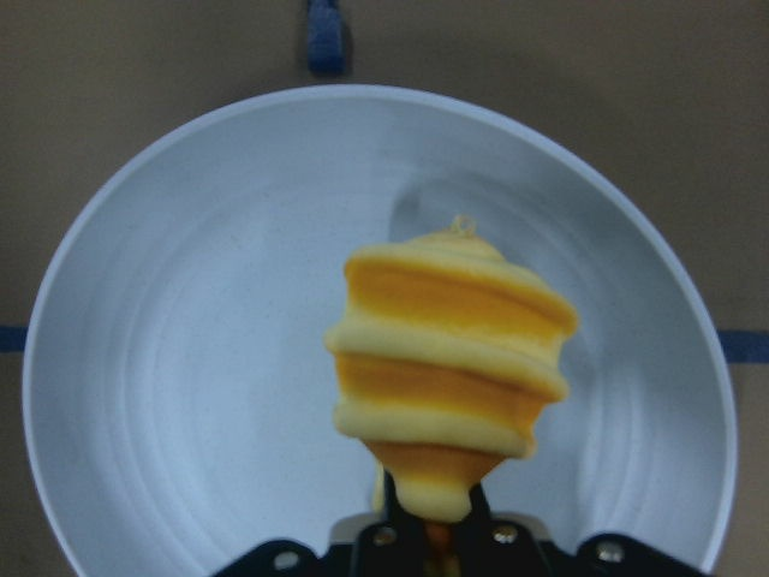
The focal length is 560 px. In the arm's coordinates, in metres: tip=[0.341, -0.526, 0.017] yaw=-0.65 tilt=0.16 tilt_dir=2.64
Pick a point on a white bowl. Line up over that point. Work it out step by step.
White bowl: at (185, 445)
Where the gripper would land: (434, 456)
Gap right in the image ≈ -0.086 m
Gap up in the image ≈ 0.001 m
Image right, in the arm's axes = (cos(yaw), sin(yaw)) = (cos(-0.65), sin(-0.65)) = (0.796, -0.605)
Image up, in the arm's axes = (-sin(yaw), cos(yaw)) = (0.605, 0.796)
Move = gap right * image right + gap up * image up = -0.086 * (0.796, -0.605) + 0.001 * (0.605, 0.796) = (-0.068, 0.053) m
Target = tip + move = (0.341, -0.526) + (-0.068, 0.053) = (0.273, -0.473) m
Distance to move = sqrt((-0.068)^2 + 0.053^2) = 0.086 m
Lined up to begin with (within 0.02 m)? 0.086 >= 0.02, so no
